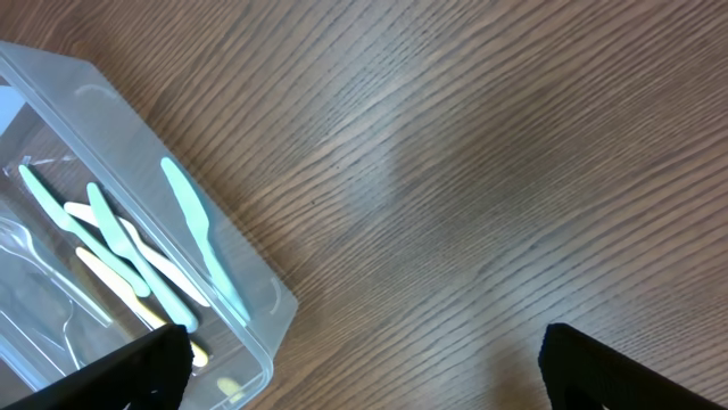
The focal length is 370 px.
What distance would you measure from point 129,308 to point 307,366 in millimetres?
199

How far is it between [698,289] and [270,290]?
1.172 ft

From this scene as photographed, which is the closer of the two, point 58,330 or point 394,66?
point 394,66

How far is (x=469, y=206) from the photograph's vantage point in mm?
302

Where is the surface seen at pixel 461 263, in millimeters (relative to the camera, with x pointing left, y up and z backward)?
(-86, -51, -315)

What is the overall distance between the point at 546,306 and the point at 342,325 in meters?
0.181

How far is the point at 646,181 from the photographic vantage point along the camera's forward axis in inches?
10.78

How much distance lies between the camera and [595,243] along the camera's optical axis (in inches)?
11.46

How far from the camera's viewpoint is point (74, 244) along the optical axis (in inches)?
14.77

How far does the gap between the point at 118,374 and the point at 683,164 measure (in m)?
0.349

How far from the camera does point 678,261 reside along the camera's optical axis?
284mm

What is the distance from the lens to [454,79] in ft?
0.918

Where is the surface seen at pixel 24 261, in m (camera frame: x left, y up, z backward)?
(0.364, -0.062, -0.396)

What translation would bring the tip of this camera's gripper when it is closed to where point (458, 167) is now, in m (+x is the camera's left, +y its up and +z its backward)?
(-0.079, 0.064, -0.201)

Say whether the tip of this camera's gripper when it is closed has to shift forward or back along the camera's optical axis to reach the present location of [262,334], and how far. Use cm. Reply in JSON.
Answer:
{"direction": "forward", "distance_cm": 19.6}

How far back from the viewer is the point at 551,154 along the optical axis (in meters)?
0.281

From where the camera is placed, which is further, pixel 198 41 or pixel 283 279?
pixel 283 279

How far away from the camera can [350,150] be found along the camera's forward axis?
0.307 meters

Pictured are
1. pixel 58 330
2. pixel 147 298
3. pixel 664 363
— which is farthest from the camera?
pixel 58 330

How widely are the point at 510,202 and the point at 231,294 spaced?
0.869ft

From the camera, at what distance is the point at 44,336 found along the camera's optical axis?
0.420 meters

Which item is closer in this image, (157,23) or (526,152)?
(526,152)

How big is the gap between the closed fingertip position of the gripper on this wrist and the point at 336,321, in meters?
0.268

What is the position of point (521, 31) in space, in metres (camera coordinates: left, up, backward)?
(-0.116, 0.124, -0.264)

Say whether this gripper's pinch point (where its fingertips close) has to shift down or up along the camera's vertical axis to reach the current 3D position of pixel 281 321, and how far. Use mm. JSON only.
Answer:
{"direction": "down", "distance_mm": 71}

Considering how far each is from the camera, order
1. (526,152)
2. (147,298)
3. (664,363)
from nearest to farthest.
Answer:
(526,152) → (664,363) → (147,298)

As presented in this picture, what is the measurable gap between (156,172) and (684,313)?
44.4cm
